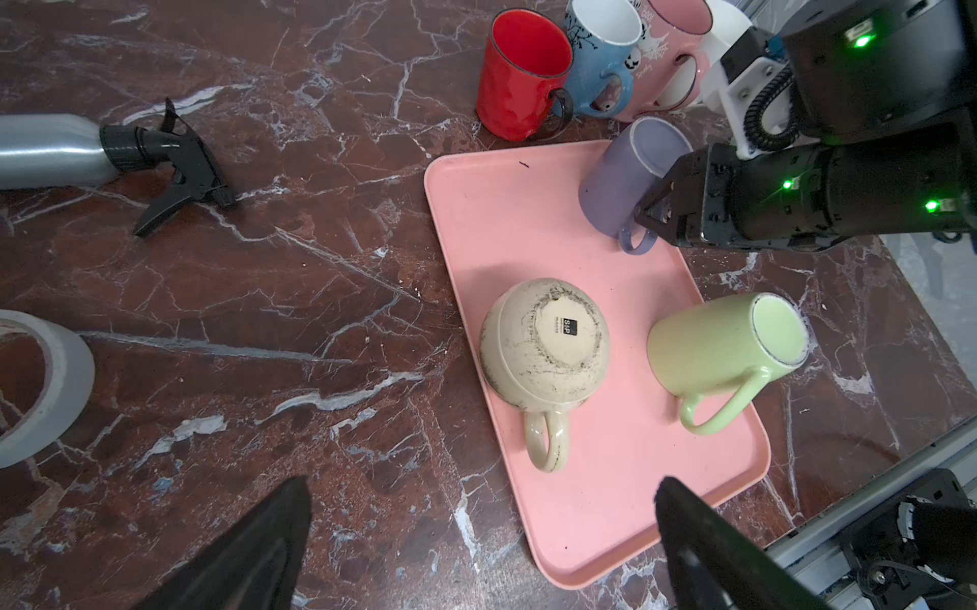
Which way, left or right, should you tell someone standing behind the camera and facing the same way to turn so the green mug at (x=730, y=344) is straight ahead? Format: JSON -> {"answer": "right"}
With y measured upward from the image's bottom edge, is the y of the purple mug at (x=639, y=157) greater than the y of the green mug at (x=730, y=344)? Format: JSON -> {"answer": "yes"}
